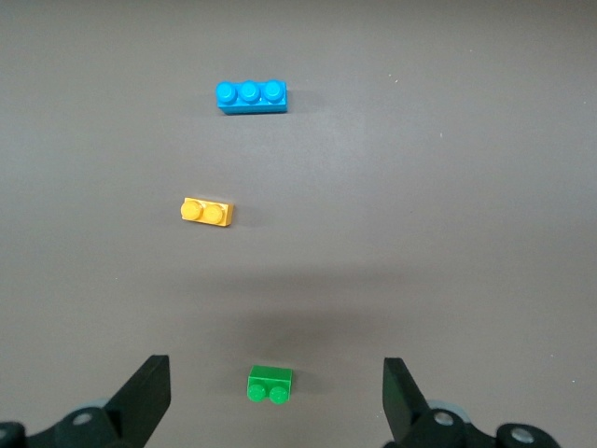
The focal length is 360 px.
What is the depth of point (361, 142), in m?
0.532
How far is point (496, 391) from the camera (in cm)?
56.2
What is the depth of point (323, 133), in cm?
53.2
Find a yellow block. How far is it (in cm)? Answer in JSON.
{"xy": [200, 210], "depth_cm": 49.7}
